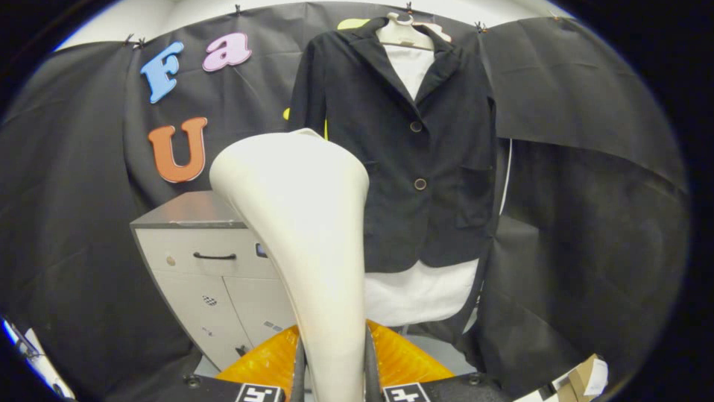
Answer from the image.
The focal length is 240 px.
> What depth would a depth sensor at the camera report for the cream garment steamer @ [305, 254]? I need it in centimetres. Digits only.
11.6
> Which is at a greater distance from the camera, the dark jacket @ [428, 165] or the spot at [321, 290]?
dark jacket @ [428, 165]
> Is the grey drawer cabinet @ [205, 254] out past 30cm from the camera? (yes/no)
yes
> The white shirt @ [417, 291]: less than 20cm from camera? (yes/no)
no
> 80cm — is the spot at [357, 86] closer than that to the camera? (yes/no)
yes
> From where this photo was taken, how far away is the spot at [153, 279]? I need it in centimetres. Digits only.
45.3
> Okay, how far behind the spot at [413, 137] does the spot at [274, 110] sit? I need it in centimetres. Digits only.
35.7
